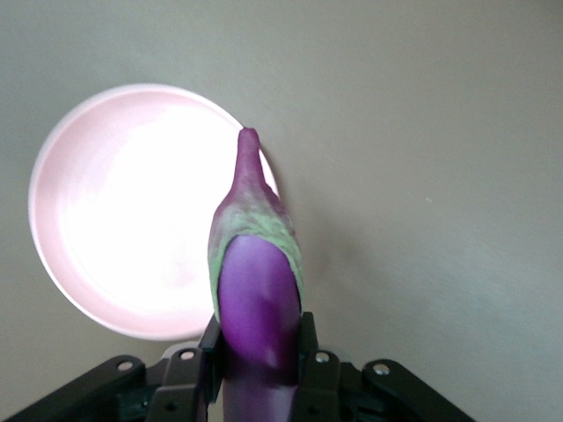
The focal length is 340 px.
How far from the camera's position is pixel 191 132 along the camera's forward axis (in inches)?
10.87

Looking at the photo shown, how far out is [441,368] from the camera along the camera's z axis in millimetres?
294

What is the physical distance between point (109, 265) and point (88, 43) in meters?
0.187

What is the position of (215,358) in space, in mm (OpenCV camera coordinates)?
(-26, 54, 127)

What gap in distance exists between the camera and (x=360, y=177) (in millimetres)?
281

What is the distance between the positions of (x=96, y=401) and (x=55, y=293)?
0.259 m

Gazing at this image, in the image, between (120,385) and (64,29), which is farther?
(64,29)

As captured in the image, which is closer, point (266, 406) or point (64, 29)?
point (266, 406)

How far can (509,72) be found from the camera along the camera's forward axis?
268 mm

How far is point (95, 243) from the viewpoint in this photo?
28.8 centimetres

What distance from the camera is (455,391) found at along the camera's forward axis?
295mm

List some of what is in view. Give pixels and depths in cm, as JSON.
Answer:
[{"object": "long glossy purple eggplant", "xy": [256, 290], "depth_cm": 12.1}, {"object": "pale pink round plate", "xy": [97, 290], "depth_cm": 28.4}]

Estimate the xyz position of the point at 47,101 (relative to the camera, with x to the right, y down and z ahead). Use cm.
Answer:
(-20.0, -9.6, 28.6)

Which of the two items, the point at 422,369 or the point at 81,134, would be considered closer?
the point at 81,134

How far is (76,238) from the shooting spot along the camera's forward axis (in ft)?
0.934

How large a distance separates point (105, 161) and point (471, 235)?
310 mm

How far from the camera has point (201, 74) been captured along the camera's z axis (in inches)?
10.98

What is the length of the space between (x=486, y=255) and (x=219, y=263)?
248 millimetres
